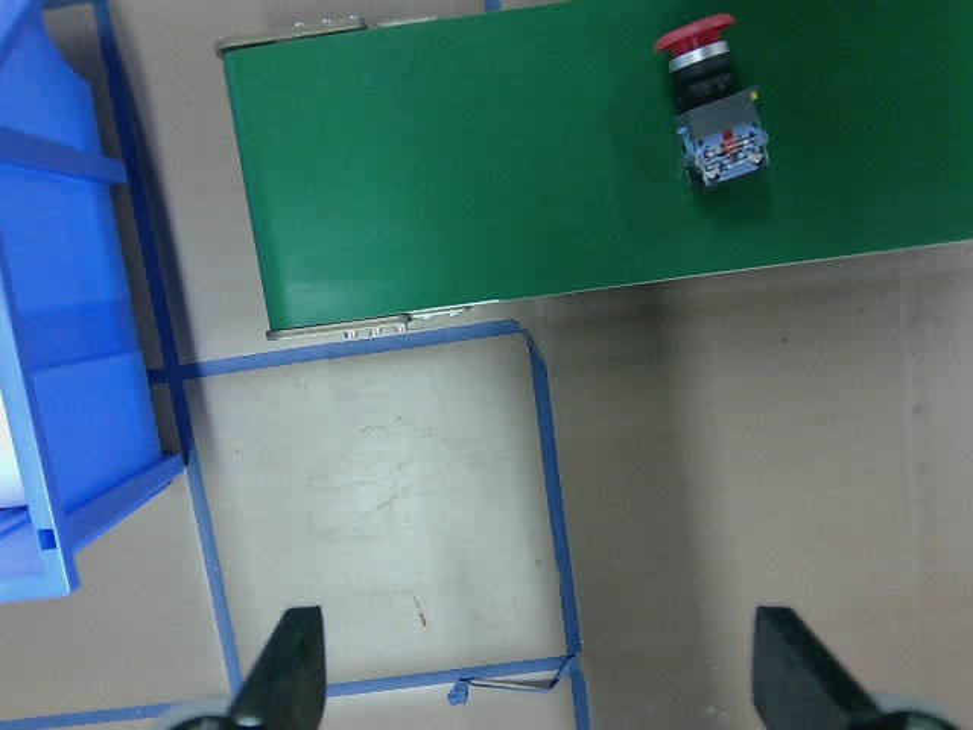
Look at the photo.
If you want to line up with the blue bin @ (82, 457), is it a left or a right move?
left
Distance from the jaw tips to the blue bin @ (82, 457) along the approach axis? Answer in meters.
0.217
